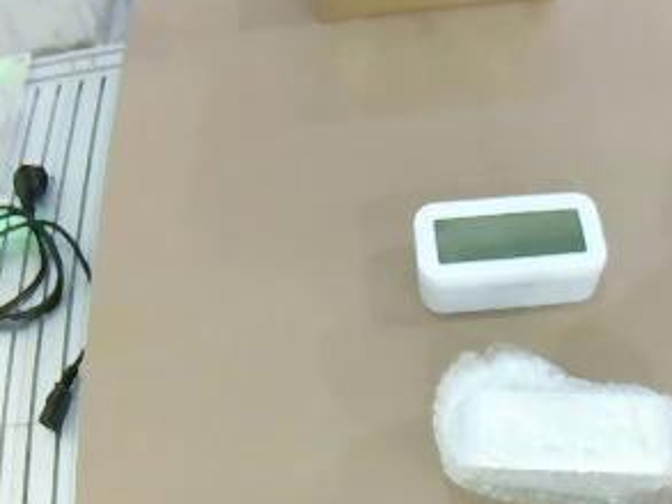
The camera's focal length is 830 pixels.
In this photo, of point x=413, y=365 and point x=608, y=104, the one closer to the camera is point x=413, y=365.
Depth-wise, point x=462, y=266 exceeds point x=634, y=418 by 0.118 metres.
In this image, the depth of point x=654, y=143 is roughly 0.687 metres.
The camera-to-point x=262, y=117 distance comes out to 0.750 metres.
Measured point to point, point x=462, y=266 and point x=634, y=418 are 0.170 metres apart.
